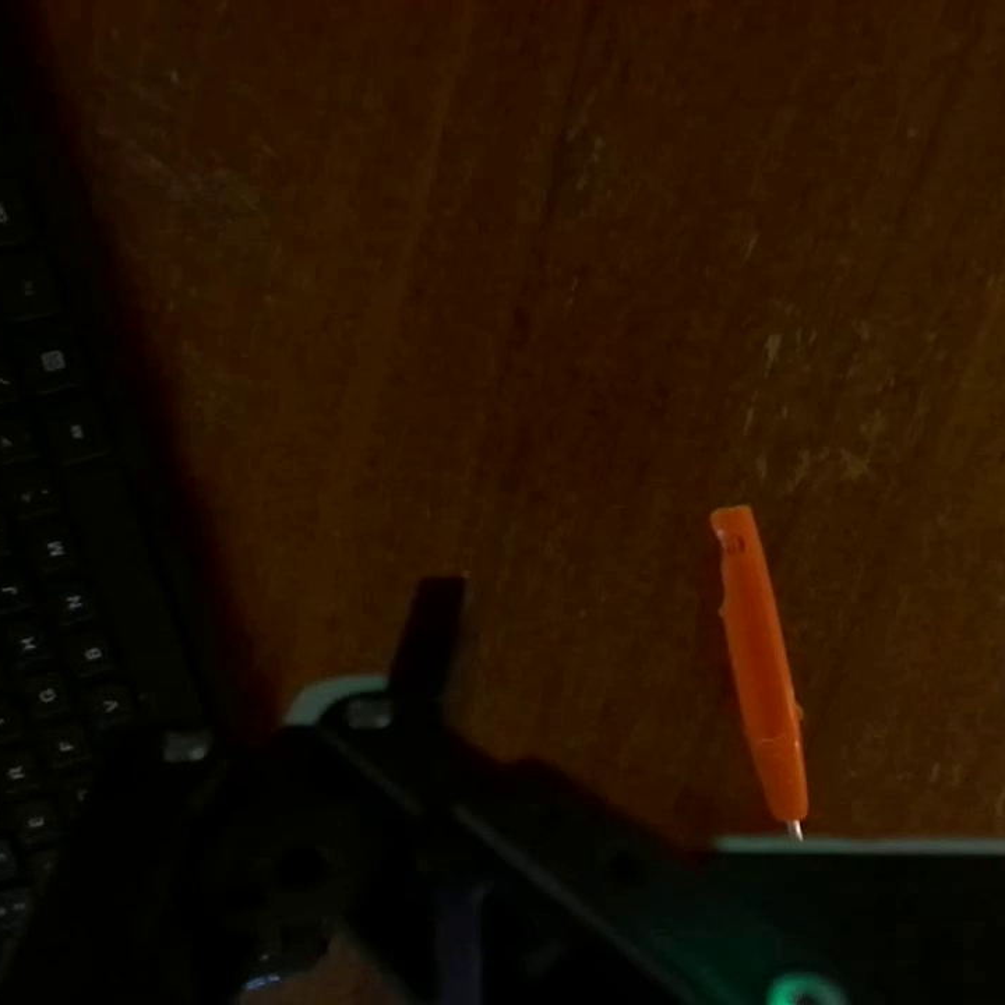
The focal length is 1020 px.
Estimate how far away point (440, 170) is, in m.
0.335
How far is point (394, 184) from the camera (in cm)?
33.6
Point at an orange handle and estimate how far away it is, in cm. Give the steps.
Location: (753, 619)
Opposite edges: (728, 507), (792, 821)
Apparent size = sqrt((792 - 728)**2 + (821 - 507)**2) = 320 px
Physical size ~ 10.4 cm
Distance = focal length * physical size / apparent size = 1020 * 10.4 / 320 = 33.1 cm
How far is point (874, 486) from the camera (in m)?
0.354
